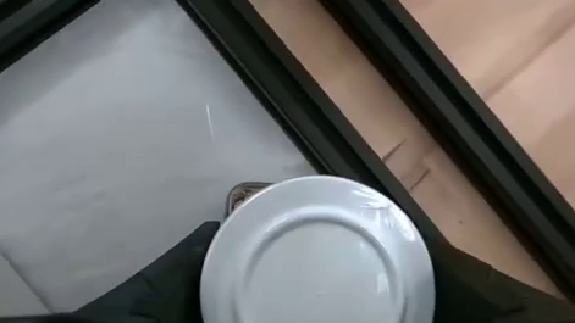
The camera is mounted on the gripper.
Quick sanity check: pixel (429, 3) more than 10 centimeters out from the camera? Yes
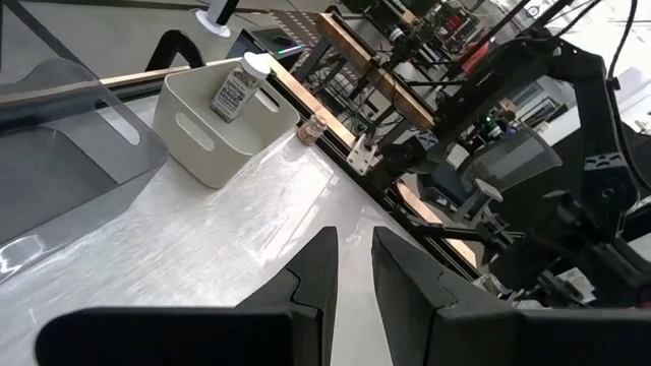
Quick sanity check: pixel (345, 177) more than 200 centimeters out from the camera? No
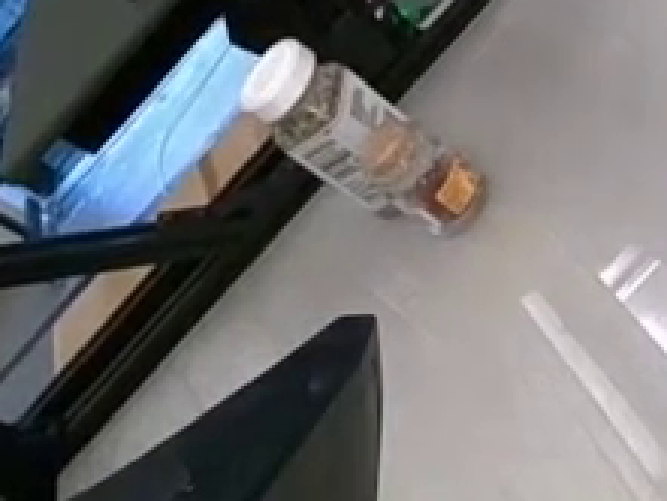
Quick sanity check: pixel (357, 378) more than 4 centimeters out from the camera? Yes
